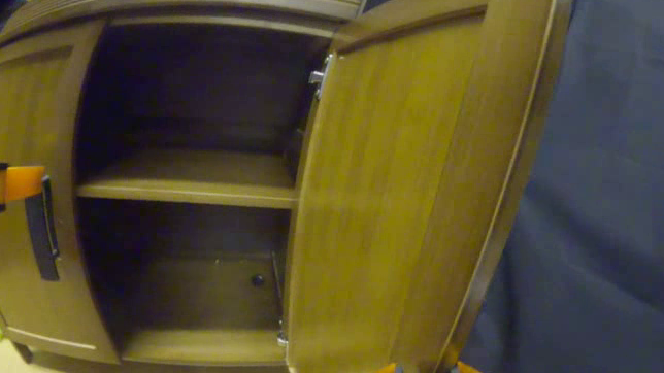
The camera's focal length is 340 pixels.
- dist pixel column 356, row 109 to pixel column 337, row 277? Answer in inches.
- 5.4in
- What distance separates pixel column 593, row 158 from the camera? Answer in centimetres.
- 51.5cm
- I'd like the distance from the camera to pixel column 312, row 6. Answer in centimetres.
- 27.8cm
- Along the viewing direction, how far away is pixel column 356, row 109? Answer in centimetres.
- 22.9cm
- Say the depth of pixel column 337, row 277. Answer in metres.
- 0.231m
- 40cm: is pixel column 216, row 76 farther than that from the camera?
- Yes
